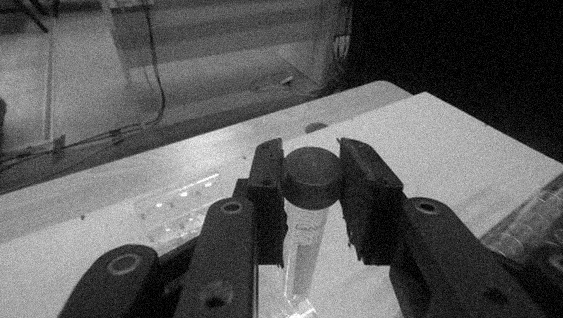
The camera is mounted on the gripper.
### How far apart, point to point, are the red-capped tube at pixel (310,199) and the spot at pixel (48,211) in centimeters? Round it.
The red-capped tube at pixel (310,199) and the spot at pixel (48,211) sit about 39 cm from each other.

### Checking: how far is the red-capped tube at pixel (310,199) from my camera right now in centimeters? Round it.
In this image, the depth of the red-capped tube at pixel (310,199) is roughly 9 cm.

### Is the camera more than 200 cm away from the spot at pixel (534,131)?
nope

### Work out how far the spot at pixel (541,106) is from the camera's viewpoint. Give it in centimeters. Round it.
The spot at pixel (541,106) lies at roughly 78 cm from the camera.

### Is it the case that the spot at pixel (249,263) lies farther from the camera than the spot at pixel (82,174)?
nope

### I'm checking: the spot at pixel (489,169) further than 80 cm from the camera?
nope

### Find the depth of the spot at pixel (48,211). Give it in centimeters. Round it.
The estimated depth of the spot at pixel (48,211) from the camera is 34 cm.

